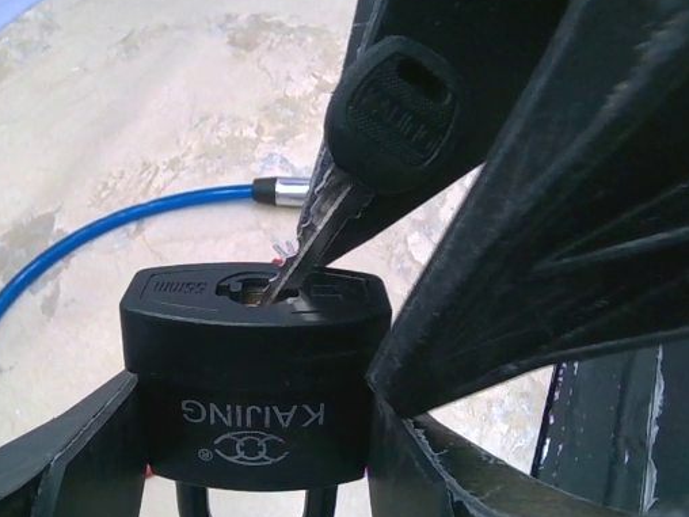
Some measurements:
Which is more close to camera, pixel x=625, y=177 or the black padlock at x=255, y=345? pixel x=625, y=177
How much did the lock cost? I can't tell from the photo what the lock cost.
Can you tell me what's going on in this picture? A black padlock is held upside down between dark gripper fingers with a black-headed key at its keyhole, while a blue cable with a metal tip lies on a worn, pale surface behind it.
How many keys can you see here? There is one key.
Which object lies further away from the lens, pixel x=630, y=500 or pixel x=15, y=292? pixel x=15, y=292
Distance of the key at x=385, y=121 from the lens? No need to be exact. Write numbers in words. five inches
Tell me how far it is between the black padlock at x=255, y=345 and the key at x=385, y=121. No need to be exact. Write numbers in words. two inches
